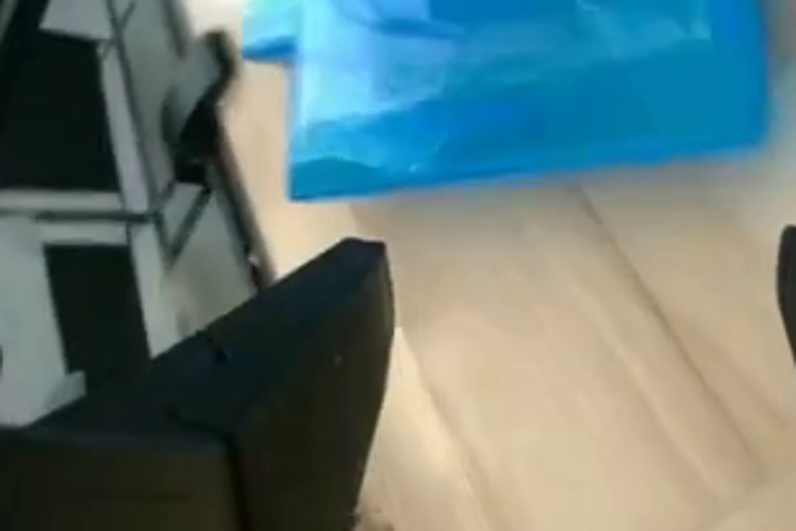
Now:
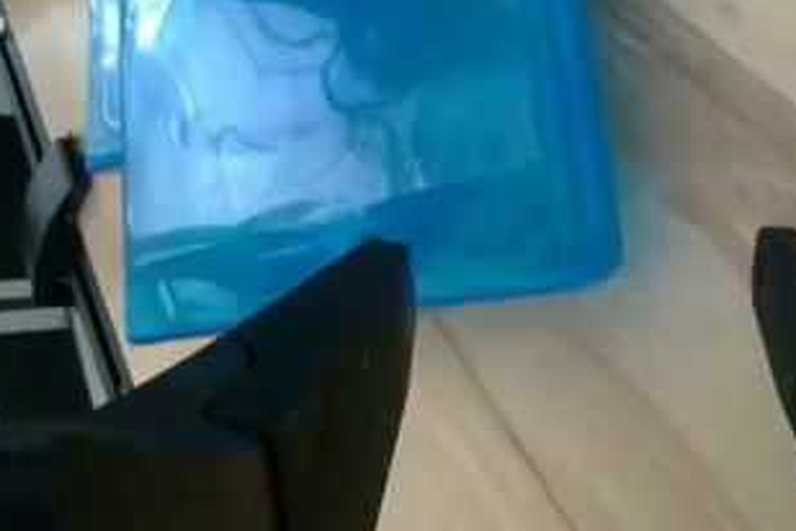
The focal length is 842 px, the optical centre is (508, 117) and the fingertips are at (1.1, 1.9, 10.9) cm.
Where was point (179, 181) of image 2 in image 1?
[349, 58]
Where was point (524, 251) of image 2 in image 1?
[676, 117]
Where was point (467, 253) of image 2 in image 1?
[622, 119]
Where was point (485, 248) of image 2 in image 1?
[640, 114]
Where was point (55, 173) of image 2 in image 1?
[200, 64]
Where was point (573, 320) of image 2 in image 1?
[716, 192]
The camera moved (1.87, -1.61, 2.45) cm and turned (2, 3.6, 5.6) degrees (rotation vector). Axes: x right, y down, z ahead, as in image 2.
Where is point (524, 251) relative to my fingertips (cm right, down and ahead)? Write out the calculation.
Match in image 1: (676, 117)
Lens distortion: small
Without the rotation = (676, 117) rotated by (-2, -3.6, -5.6) degrees = (622, 133)
Shift in y = 133 - 251 = -118 px
Pixels from centre = 133 - 117 = 16 px
Depth = (focal length × move down - pixels from centre × move ahead) / shift = (842 × (-1.61) - 16 × 2.45) / (-118) = (-1355.62 - 39.2) / (-118) = -1394.82 / (-118) = 11.8 cm
Right of the camera = (x - centre x) × depth / focal length = (524 - 508) × 11.8 / 842 = 0.2 cm
Down from the camera = (y - centre y) × depth / focal length = (251 - 117) × 11.8 / 842 = 1.9 cm
Offset = (right, down, depth) - fingertips = (0.2, 1.9, 11.8) - (1.1, 1.9, 10.9) = (-0.9, 0.0, 0.9) cm
Between the fingers? maybe
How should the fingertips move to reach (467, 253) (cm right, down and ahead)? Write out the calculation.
Match in image 1: (622, 119)
Lens distortion: small
Without the rotation = (622, 119) rotated by (-2, -3.6, -5.6) degrees = (570, 140)
Shift in y = 140 - 253 = -113 px
Pixels from centre = 140 - 117 = 23 px
Depth = (focal length × move down - pixels from centre × move ahead) / shift = (842 × (-1.61) - 23 × 2.45) / (-113) = (-1355.62 - 56.35) / (-113) = -1411.97 / (-113) = 12.5 cm
Right of the camera = (x - centre x) × depth / focal length = (467 - 508) × 12.5 / 842 = -0.6 cm
Down from the camera = (y - centre y) × depth / focal length = (253 - 117) × 12.5 / 842 = 2.0 cm
Offset = (right, down, depth) - fingertips = (-0.6, 2.0, 12.5) - (1.1, 1.9, 10.9) = (-1.7, 0.1, 1.6) cm
Between the fingers? no
